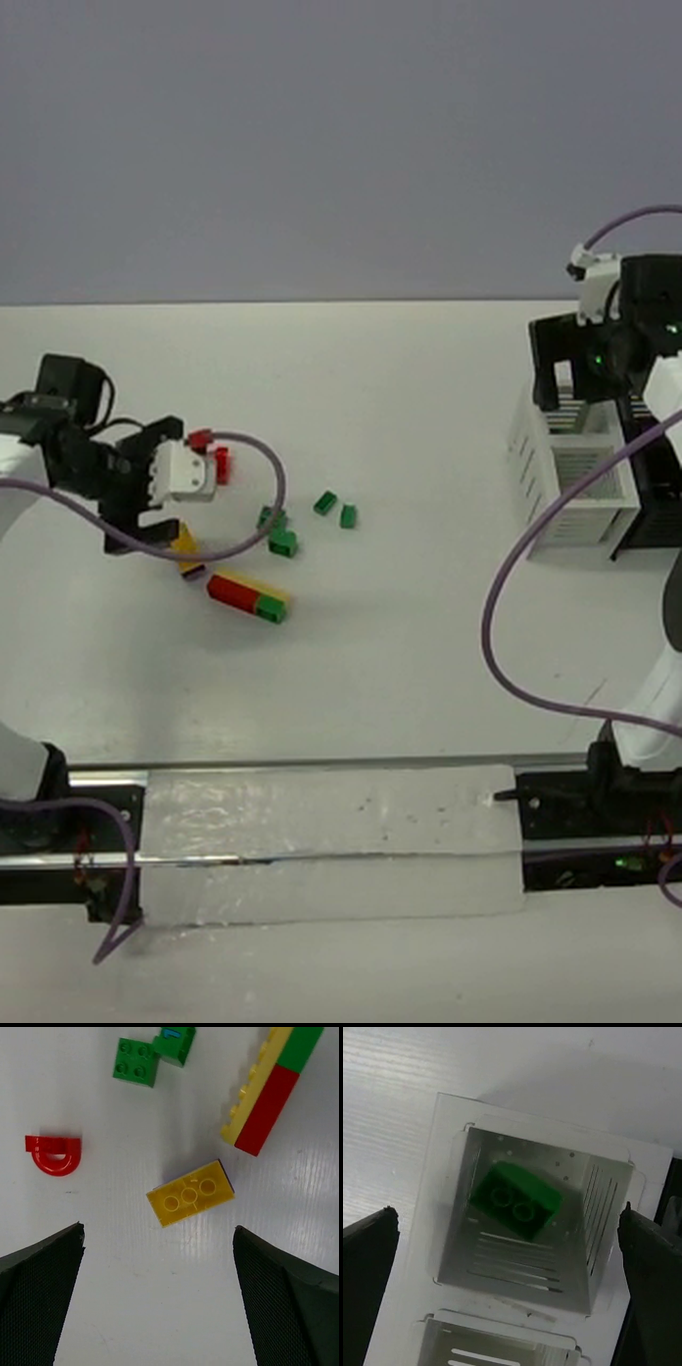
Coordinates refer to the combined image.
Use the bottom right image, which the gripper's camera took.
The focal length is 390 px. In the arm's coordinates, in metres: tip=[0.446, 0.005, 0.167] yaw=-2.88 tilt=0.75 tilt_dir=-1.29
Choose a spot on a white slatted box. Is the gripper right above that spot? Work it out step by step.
White slatted box: at (453, 1181)
Where the gripper would land: (517, 1176)
Offset right in the image ~ -0.025 m
Offset up in the image ~ 0.011 m
Image right, in the arm's axes = (cos(yaw), sin(yaw)) = (cos(-2.88), sin(-2.88)) = (-0.966, -0.259)
Image up, in the arm's axes = (-sin(yaw), cos(yaw)) = (0.259, -0.966)
Move = offset right * image right + offset up * image up = -0.025 * (-0.966, -0.259) + 0.011 * (0.259, -0.966) = (0.027, -0.004) m
New position = tip + move = (0.446, 0.005) + (0.027, -0.004) = (0.473, 0.001) m
Length of the move = sqrt(0.027**2 + (-0.004)**2) = 0.027 m
Lined up (within 0.02 m)? 0.027 >= 0.02, so no
